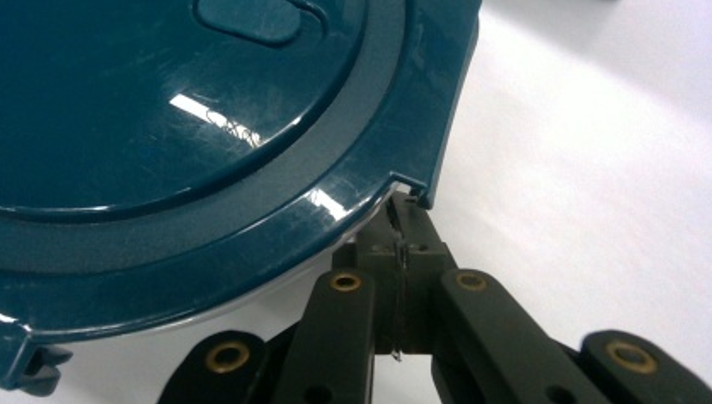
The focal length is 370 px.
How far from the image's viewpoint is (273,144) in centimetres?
8.3

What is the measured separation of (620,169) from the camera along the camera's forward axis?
157 mm

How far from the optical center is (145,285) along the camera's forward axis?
70 mm

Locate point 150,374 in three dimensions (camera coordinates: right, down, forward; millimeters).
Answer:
(-68, 57, 121)

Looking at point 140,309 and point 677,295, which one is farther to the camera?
point 677,295

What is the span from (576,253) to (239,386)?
13.9 centimetres

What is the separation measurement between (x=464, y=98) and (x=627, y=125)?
0.243 feet

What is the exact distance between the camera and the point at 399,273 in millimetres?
77

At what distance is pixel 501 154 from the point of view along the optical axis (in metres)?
0.155

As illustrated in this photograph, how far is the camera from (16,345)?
66mm

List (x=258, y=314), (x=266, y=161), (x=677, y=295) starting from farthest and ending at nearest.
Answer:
1. (x=677, y=295)
2. (x=258, y=314)
3. (x=266, y=161)

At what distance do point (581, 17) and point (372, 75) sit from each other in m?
0.151

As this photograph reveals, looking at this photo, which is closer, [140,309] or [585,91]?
[140,309]

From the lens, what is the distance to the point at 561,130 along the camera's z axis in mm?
160

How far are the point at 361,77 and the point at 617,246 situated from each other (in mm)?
126

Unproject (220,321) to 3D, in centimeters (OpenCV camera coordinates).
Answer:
(-4.0, 3.5, 10.9)

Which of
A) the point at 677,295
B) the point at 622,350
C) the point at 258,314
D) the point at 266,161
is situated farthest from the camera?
the point at 677,295

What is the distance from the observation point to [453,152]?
153 mm

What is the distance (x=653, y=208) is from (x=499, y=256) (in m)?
0.071

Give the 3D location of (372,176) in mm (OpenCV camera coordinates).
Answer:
(4, -6, 81)

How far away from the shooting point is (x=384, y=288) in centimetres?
7.7
